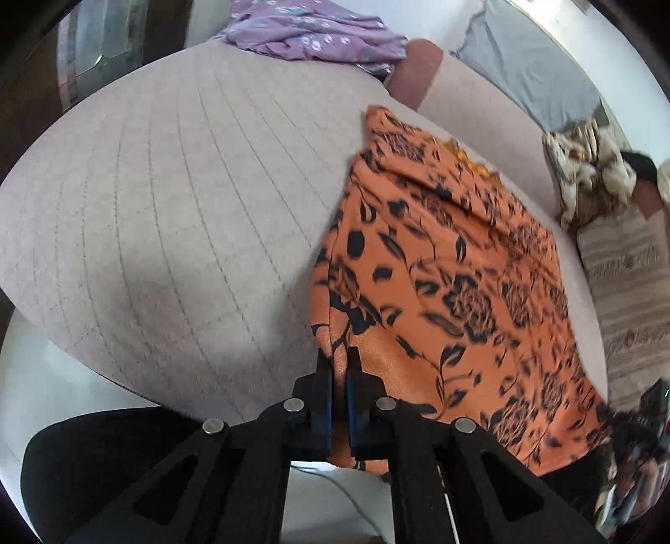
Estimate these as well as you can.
ok so pixel <385, 284> and pixel <535, 179>, which one is further away from the camera in this shot pixel <535, 179>
Tell me how much more distant pixel <488, 162> is than pixel <197, 222>. Answer in inches. No need to be exact. 15
Compute the depth difference, pixel <356, 277> minus pixel <307, 405>. Answer in inches. No need to be exact. 4
Camera-to-pixel <173, 144> range in inches? No need to be exact. 8
